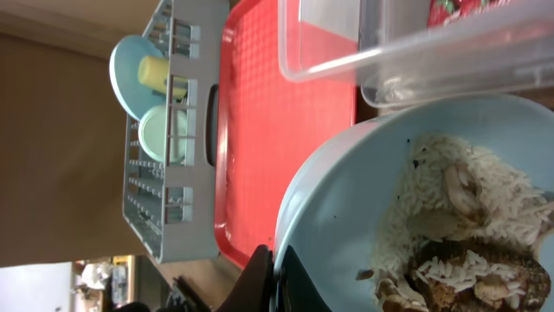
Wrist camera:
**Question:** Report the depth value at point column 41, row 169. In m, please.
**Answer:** 0.826m from the camera.

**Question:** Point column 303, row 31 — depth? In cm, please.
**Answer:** Maybe 20.4cm.

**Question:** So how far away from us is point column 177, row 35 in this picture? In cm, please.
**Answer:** About 46.7cm.

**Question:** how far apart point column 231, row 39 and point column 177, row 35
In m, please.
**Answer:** About 0.089m.

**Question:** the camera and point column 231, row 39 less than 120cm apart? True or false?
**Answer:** True

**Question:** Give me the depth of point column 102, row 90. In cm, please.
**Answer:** I'd estimate 90.9cm.

